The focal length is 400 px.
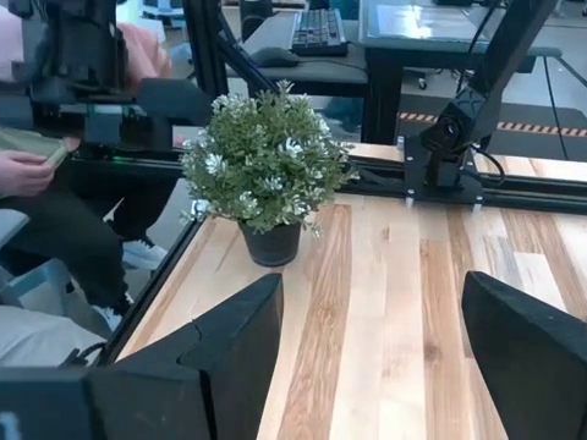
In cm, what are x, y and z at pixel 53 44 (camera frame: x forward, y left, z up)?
(26.8, 15.1, 11.1)

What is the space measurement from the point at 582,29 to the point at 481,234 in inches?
233.90

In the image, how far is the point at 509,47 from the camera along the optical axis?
455mm

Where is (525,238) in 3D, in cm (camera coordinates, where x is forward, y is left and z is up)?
(54.4, -34.0, -2.8)

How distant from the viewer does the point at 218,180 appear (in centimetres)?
42.0

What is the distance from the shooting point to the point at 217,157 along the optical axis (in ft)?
1.304

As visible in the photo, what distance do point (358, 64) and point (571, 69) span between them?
3.926m

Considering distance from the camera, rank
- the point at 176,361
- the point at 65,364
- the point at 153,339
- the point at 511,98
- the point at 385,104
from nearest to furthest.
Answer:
1. the point at 176,361
2. the point at 65,364
3. the point at 153,339
4. the point at 385,104
5. the point at 511,98

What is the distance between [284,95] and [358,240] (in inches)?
9.30

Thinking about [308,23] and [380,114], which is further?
[308,23]

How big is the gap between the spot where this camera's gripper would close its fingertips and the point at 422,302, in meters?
0.392

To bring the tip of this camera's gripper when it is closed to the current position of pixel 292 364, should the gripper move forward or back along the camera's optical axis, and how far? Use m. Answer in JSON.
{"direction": "forward", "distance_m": 0.306}

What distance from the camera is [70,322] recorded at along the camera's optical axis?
487 millimetres

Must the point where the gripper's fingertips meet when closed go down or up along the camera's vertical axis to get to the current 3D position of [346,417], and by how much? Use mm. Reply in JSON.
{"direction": "down", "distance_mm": 166}

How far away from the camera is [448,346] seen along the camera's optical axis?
0.416 meters

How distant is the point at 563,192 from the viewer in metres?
0.616

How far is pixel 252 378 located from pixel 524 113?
341.1 cm

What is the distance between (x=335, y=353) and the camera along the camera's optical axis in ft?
1.378

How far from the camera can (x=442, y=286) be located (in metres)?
0.483

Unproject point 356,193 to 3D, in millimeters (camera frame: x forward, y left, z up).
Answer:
(653, -106, 44)

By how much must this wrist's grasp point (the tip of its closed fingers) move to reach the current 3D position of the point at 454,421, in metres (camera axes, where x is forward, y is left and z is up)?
(0.246, -0.127, -0.170)

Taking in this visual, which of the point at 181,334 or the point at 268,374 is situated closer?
the point at 181,334

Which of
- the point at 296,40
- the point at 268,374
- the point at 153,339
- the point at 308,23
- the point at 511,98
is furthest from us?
the point at 511,98

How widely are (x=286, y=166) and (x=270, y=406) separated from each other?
0.777 feet

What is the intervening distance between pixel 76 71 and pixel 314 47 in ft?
2.747

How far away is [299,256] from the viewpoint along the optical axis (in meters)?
0.543
